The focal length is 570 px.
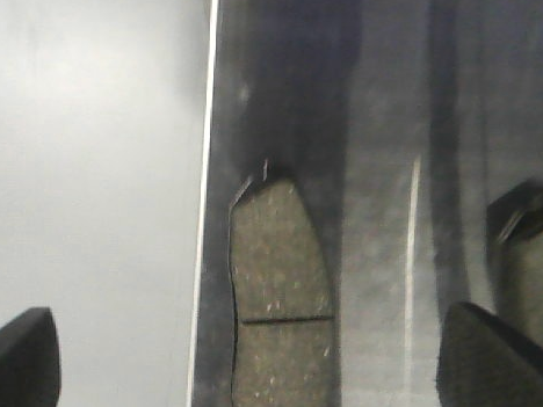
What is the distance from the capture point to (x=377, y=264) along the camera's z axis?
8.03 inches

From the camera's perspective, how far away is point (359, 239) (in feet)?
0.672

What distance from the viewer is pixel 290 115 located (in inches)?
8.25

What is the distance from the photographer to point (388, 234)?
20.5 centimetres

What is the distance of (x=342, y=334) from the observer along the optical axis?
0.658 feet

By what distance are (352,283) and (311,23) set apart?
0.097m

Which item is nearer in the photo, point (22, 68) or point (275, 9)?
point (275, 9)

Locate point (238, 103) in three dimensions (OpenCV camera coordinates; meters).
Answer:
(-0.012, -0.037, 0.209)

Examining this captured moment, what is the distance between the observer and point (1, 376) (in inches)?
3.51

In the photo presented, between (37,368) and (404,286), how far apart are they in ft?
0.442

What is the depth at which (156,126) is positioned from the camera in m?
0.942

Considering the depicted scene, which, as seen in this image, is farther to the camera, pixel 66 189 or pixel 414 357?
pixel 66 189

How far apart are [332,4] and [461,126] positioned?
6.6 cm

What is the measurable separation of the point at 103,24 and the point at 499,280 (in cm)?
87.8

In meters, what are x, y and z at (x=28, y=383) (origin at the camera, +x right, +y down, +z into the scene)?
(-0.042, 0.031, 0.098)

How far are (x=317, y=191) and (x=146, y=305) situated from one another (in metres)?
0.770

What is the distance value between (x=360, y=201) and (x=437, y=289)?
0.041 metres

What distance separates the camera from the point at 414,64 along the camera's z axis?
213mm

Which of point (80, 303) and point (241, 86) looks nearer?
point (241, 86)

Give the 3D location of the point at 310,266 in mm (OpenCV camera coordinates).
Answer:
(13, 22, 198)

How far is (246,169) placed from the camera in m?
0.207
